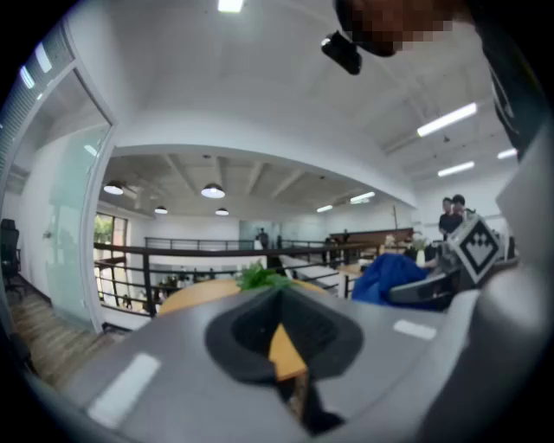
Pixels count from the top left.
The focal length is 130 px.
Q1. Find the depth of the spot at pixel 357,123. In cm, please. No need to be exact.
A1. Roughly 234cm.

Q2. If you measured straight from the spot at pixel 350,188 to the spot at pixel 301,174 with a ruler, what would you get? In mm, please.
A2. Roughly 2872mm.

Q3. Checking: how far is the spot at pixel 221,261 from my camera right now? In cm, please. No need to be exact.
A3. Roughly 660cm.

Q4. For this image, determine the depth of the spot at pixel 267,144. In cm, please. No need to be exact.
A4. Roughly 156cm.

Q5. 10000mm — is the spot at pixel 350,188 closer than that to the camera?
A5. Yes.

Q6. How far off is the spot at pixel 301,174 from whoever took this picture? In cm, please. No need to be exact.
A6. Roughly 462cm.

